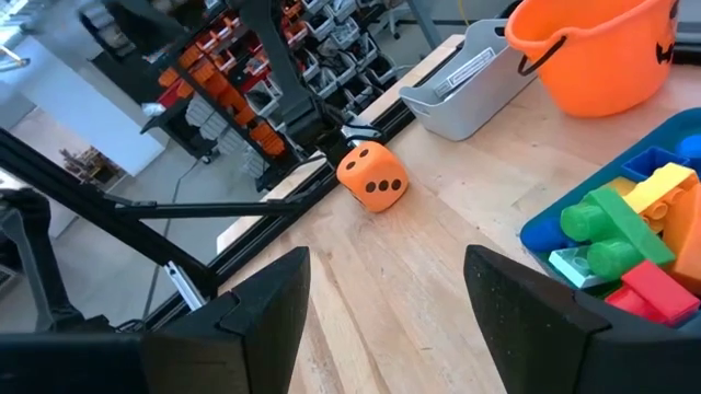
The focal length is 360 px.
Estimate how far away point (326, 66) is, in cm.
217.8
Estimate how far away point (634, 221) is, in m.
0.242
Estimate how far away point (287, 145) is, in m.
2.638
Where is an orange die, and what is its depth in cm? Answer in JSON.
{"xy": [370, 173], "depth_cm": 51.2}
